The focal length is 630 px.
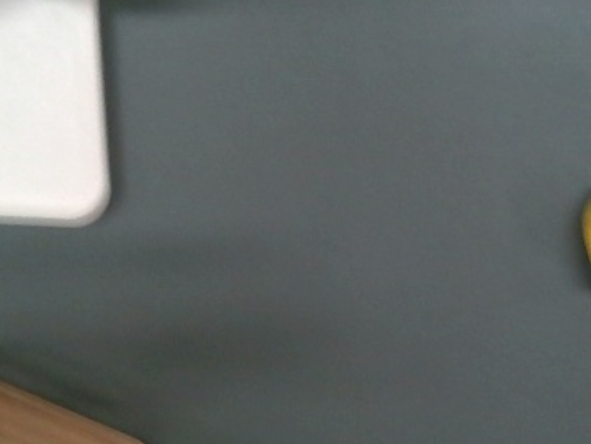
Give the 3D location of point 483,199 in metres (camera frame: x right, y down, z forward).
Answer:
(0.154, -0.019, 0.505)

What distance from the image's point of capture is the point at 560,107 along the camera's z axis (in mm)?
482

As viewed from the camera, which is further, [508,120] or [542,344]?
[542,344]

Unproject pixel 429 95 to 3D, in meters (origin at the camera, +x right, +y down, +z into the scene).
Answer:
(0.105, -0.098, 0.491)

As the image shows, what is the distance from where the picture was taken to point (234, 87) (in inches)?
19.91

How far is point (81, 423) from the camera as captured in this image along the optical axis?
1.888 feet

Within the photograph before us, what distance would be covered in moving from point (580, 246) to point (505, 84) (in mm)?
150

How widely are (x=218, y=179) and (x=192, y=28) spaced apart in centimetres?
11.7

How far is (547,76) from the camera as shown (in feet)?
1.568

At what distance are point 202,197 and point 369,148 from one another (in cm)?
14.2

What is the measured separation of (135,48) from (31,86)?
0.286ft

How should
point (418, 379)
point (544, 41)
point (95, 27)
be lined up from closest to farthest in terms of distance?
point (544, 41), point (95, 27), point (418, 379)

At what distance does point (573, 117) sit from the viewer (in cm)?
48.2

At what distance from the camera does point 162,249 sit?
543mm

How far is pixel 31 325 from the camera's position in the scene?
1.872 ft

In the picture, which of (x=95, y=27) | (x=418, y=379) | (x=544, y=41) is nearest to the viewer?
(x=544, y=41)

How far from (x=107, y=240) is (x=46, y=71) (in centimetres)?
14.0

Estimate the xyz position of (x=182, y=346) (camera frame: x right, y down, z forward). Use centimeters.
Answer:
(-9.8, 11.0, 56.2)

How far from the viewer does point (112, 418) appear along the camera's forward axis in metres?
0.585

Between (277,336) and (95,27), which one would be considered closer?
(95,27)

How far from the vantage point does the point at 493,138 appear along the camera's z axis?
493mm

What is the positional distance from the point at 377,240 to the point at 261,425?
203 millimetres
